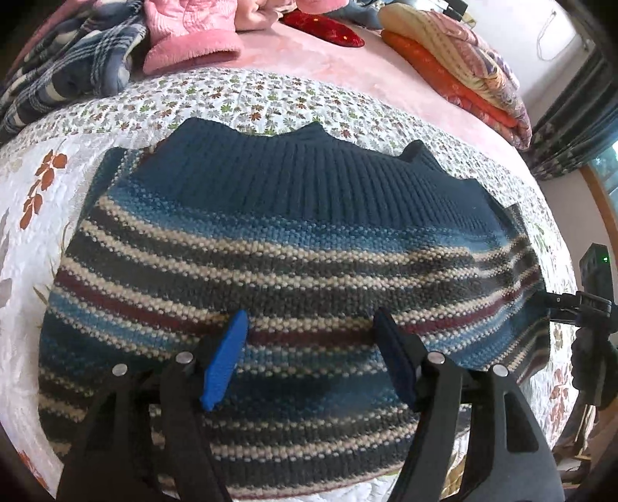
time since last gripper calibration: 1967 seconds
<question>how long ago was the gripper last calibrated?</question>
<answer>it was last calibrated 1967 seconds ago.</answer>
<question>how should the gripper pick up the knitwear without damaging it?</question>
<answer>gently, without snagging the yarn</answer>
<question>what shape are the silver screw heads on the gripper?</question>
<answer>round</answer>
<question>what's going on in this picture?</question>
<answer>a striped knit garment is laid out on a leaf-patterned cover on a bed, with black gripper fingers in front and piles of folded fabric behind.</answer>
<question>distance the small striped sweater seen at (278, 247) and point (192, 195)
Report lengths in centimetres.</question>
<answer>approx. 6.8 cm</answer>
